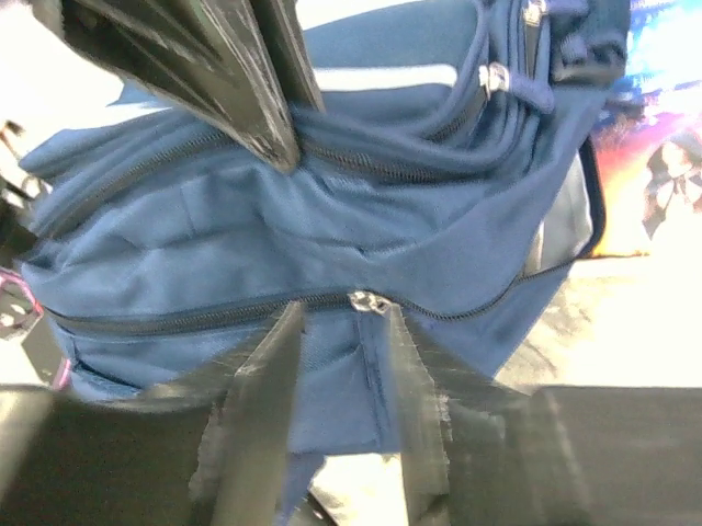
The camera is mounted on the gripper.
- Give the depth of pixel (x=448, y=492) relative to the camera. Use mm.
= 61
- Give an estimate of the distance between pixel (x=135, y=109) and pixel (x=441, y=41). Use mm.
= 131
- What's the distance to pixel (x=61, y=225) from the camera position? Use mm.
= 187
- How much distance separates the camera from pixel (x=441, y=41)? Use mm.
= 182
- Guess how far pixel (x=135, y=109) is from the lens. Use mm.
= 176
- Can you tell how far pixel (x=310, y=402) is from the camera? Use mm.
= 180
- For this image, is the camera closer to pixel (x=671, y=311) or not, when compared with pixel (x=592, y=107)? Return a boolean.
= false
